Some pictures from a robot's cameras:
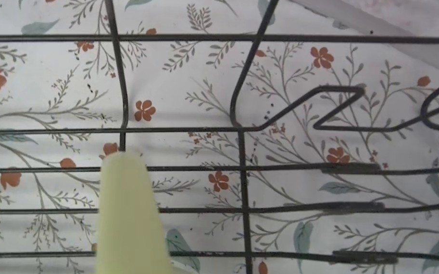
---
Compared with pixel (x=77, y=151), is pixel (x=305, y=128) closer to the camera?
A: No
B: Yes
A
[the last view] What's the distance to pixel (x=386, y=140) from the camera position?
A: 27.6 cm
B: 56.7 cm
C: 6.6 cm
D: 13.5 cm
A
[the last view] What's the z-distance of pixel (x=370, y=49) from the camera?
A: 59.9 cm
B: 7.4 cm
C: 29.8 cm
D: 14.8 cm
C
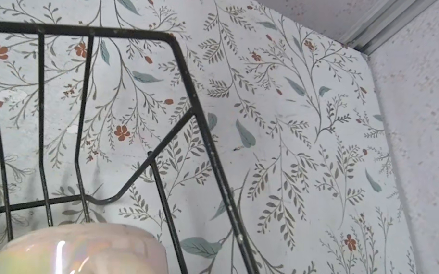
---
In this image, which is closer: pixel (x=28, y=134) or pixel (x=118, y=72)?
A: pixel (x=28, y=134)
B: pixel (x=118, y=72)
A
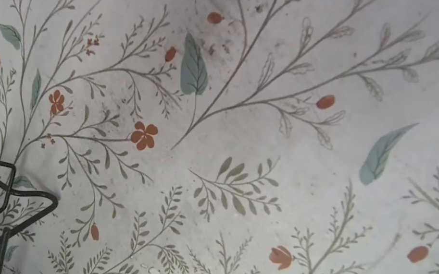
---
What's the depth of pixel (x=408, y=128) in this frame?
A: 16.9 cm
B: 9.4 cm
A
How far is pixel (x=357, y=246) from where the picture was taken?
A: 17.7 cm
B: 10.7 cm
A
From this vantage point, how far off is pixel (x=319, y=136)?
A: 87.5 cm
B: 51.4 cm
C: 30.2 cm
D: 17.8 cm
D
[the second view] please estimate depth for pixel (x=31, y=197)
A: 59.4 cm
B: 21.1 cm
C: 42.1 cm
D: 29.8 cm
B
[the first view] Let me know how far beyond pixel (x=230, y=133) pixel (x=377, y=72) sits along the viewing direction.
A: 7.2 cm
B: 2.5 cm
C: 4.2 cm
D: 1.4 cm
C
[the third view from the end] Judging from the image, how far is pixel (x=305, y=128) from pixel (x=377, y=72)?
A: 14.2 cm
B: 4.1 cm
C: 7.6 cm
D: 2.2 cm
C
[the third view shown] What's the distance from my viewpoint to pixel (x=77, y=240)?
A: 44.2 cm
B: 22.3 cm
B
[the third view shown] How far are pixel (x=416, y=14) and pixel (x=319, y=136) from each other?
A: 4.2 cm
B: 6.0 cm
B
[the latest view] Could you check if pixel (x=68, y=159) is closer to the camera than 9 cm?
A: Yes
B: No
B
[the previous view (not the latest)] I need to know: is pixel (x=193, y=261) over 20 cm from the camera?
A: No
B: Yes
B
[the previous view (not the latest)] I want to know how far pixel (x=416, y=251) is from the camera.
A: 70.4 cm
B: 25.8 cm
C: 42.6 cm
C
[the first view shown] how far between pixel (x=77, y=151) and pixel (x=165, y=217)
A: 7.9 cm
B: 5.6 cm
A
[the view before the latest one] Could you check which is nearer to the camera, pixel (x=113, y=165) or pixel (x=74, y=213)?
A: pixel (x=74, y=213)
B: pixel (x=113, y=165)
A
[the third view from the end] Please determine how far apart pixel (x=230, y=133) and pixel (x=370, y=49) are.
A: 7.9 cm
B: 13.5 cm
B
